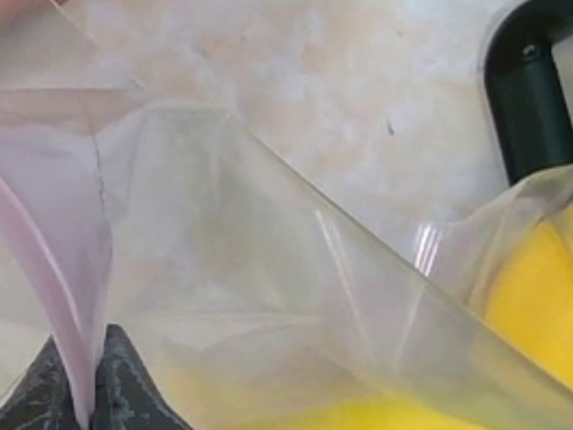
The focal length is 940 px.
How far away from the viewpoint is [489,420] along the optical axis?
287 millimetres

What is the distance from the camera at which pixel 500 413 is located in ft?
0.945

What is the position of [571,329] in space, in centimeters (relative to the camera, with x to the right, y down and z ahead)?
(8.2, 3.4, 29.4)

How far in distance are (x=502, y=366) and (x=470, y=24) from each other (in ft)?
0.558

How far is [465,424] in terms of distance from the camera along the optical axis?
0.285 meters

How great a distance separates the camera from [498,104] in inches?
15.20

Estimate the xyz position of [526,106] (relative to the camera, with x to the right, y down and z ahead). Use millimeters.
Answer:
(88, -41, 376)

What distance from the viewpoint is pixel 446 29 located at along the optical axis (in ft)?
1.337

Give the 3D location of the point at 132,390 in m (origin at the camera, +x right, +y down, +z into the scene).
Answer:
(-0.019, 0.021, 0.112)

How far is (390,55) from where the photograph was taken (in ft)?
1.334

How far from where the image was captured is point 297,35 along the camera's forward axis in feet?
1.350

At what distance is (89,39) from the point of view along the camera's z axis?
405mm

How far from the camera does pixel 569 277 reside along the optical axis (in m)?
0.298
